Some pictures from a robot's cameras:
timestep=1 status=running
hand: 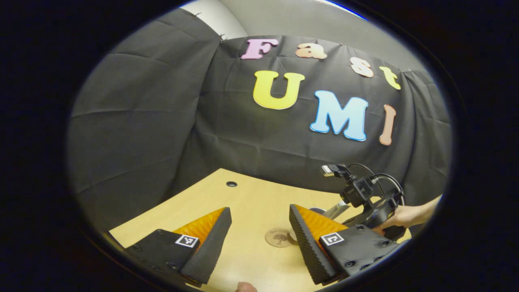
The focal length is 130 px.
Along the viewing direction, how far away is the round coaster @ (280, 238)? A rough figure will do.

36 cm

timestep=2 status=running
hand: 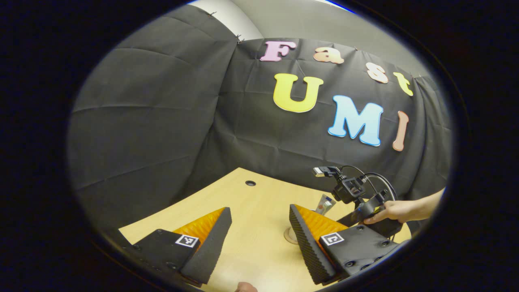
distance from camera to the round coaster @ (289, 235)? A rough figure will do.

37 cm

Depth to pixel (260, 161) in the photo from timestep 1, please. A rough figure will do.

91 cm

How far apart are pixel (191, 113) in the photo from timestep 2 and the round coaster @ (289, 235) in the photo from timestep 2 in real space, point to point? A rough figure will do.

106 cm

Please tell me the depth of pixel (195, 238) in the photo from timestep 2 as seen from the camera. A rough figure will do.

7 cm

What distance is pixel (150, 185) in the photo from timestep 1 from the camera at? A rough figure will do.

69 cm

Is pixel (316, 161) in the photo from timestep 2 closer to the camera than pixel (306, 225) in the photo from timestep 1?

No

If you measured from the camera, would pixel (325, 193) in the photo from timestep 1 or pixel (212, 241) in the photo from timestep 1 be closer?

Pixel (212, 241) in the photo from timestep 1

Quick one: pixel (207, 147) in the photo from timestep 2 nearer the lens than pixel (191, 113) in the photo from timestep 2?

No

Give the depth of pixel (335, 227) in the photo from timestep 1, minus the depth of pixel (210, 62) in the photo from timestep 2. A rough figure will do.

-78 cm

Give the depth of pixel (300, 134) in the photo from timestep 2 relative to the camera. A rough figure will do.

87 cm

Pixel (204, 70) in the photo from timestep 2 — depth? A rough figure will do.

84 cm

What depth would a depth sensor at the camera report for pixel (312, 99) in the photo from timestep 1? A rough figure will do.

80 cm

